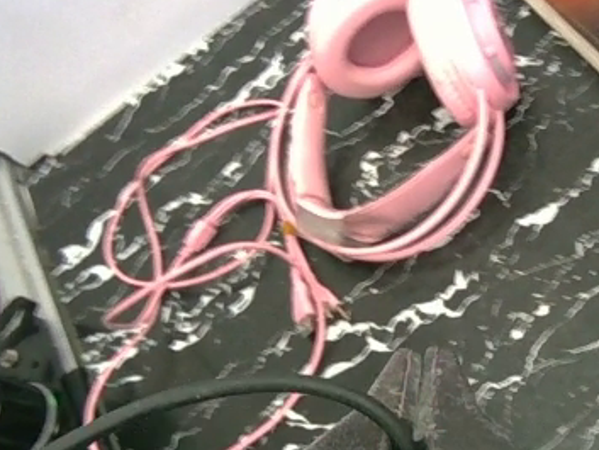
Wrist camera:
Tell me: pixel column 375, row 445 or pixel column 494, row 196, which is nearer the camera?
Pixel column 375, row 445

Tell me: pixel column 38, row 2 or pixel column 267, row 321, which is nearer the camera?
Pixel column 267, row 321

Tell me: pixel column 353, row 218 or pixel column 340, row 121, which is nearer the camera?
Pixel column 353, row 218

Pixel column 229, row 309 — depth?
Approx. 58 cm

